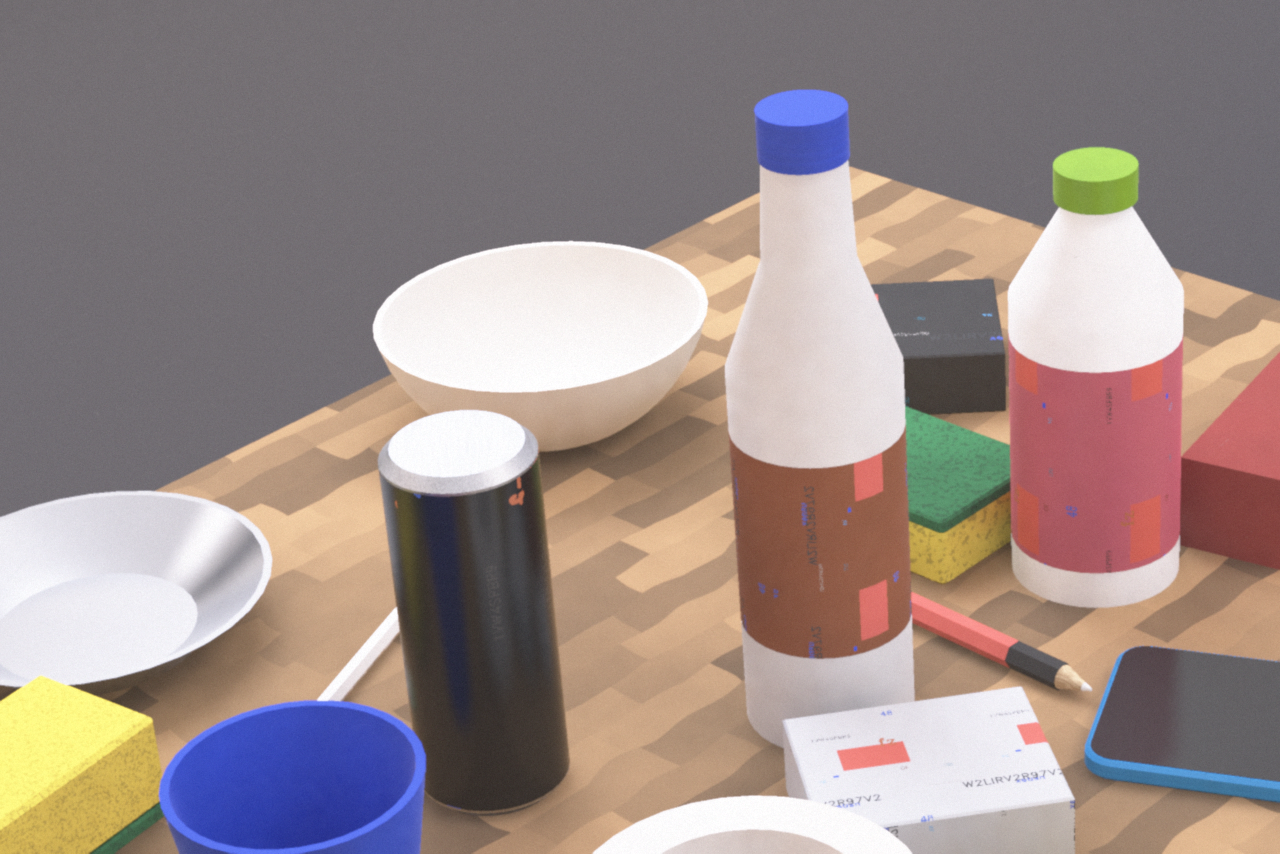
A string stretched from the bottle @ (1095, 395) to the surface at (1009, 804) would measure 179 millimeters.
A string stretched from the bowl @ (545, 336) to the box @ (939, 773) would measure 395 millimeters.
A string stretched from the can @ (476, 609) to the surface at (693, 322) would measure 308 millimeters.
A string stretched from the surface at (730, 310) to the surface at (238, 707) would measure 356 millimeters.
